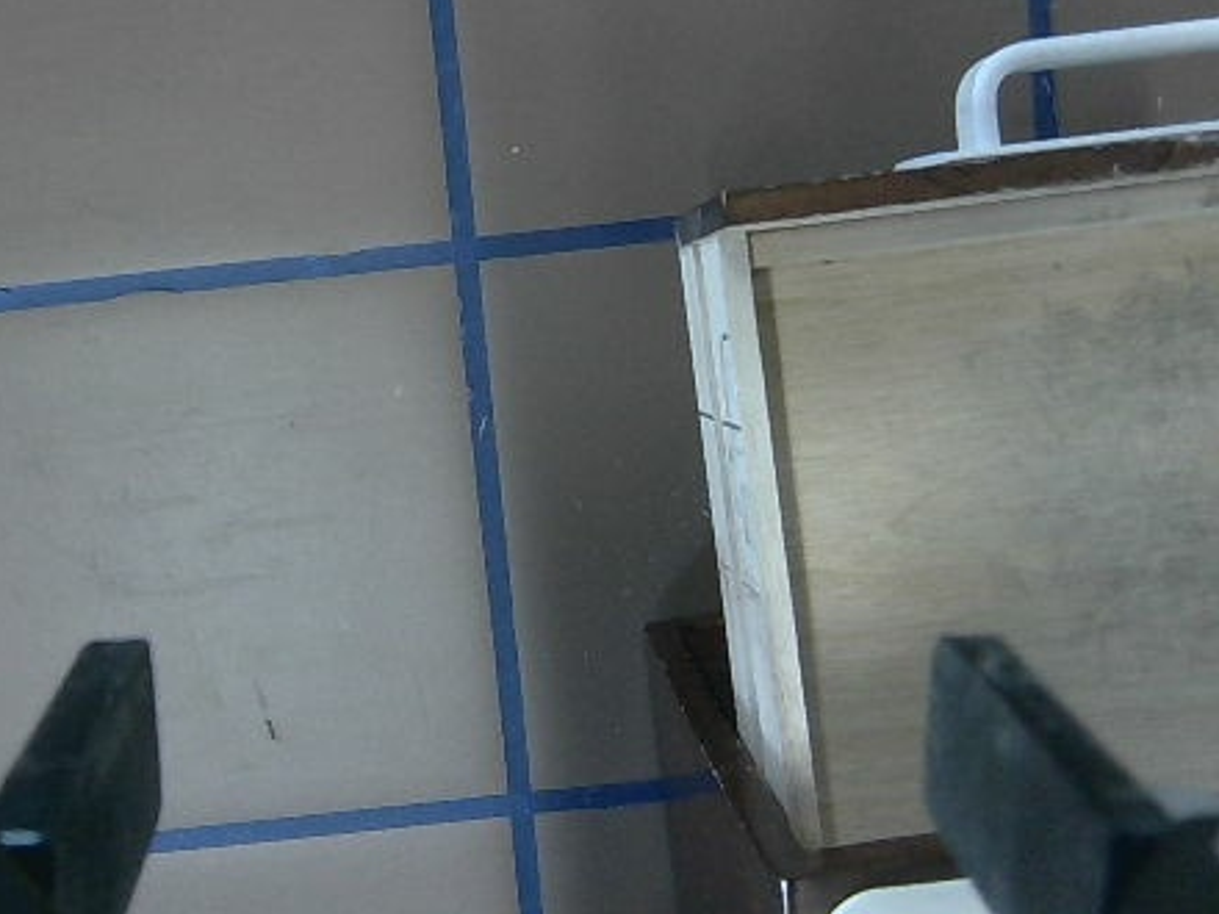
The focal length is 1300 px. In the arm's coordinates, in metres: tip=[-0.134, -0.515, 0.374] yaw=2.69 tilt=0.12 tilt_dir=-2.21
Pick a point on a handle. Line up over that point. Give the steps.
Handle: pixel (1076, 48)
Spot straight below the gripper: (478, 355)
Error right in the picture ≈ 0.170 m
Error up in the picture ≈ 0.100 m
Picture right, in the arm's axes = (cos(yaw), sin(yaw)) = (cos(2.69), sin(2.69)) = (-0.900, 0.436)
Picture up, in the arm's axes = (-sin(yaw), cos(yaw)) = (-0.436, -0.900)
Move = error right × picture right + error up × picture up = 0.170 × (-0.900, 0.436) + 0.100 × (-0.436, -0.900) = (-0.197, -0.016) m
Target = tip + move = (-0.134, -0.515) + (-0.197, -0.016) = (-0.331, -0.531) m
Distance to move = √((-0.197)² + (-0.016)²) = 0.198 m
Lined up to begin with (within 0.02 m)? 0.198 ≥ 0.02, so no
